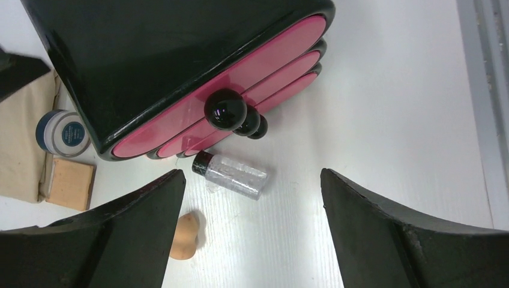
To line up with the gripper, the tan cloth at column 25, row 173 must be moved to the right in this image.
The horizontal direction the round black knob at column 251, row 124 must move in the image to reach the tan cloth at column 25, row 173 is left.
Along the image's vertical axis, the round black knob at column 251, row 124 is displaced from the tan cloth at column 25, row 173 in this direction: up.
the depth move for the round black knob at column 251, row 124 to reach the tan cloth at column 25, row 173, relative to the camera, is farther
